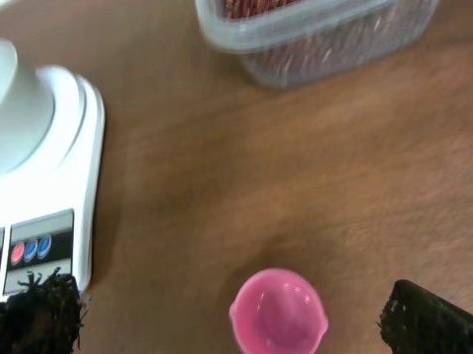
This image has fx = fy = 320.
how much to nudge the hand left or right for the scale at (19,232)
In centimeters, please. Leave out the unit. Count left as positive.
17.5
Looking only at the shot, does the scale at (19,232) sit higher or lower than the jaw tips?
Higher.
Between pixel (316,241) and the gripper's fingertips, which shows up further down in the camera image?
The gripper's fingertips.
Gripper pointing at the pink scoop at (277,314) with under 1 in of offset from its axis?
No.
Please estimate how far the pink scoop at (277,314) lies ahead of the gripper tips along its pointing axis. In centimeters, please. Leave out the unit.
5.5
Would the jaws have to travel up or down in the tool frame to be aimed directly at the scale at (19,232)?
down
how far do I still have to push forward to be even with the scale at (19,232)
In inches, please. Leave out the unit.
5.5
